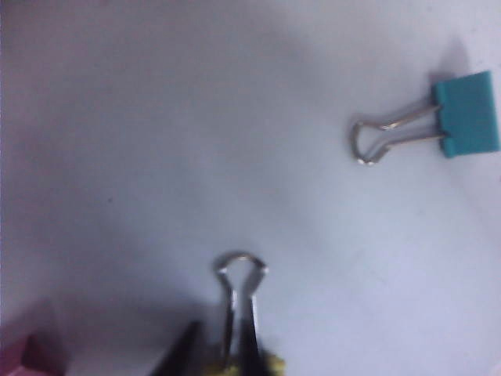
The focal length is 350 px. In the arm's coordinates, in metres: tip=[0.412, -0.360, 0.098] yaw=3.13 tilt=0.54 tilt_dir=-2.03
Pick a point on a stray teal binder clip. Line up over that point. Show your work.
Stray teal binder clip: pixel (463, 99)
Spot straight below the gripper: (217, 318)
Error right in the image ≈ 0.076 m
Error up in the image ≈ 0.068 m
Image right, in the arm's axes = (cos(yaw), sin(yaw)) = (cos(3.13), sin(3.13)) = (-1.000, 0.012)
Image up, in the arm's axes = (-sin(yaw), cos(yaw)) = (-0.012, -1.000)
Move = error right × image right + error up × image up = 0.076 × (-1.000, 0.012) + 0.068 × (-0.012, -1.000) = (-0.077, -0.067) m
Goal = tip + move = (0.412, -0.360) + (-0.077, -0.067) = (0.335, -0.427) m
Length of the move = √((-0.077)² + (-0.067)²) = 0.102 m
Lined up already (within 0.02 m)? 0.102 ≥ 0.02, so no
